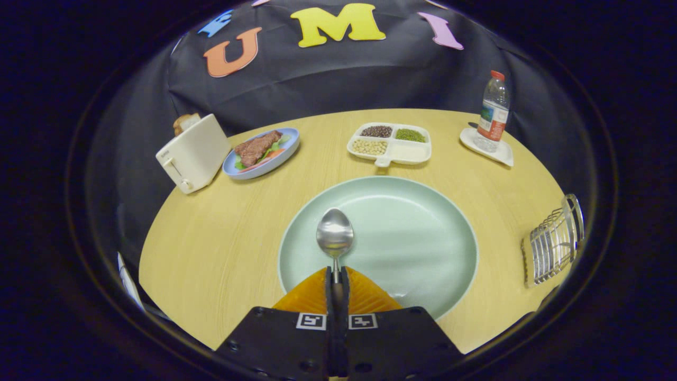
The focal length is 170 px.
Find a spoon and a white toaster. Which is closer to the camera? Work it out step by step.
Spoon: at (335, 228), depth ≈ 17.7 cm
White toaster: at (205, 147), depth ≈ 29.3 cm
Comparison: 17.7 < 29.3
Closer to the camera: spoon
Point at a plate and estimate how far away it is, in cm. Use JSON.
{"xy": [414, 252], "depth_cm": 16.2}
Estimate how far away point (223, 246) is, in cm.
19.4
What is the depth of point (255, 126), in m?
0.661
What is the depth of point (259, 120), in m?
0.641
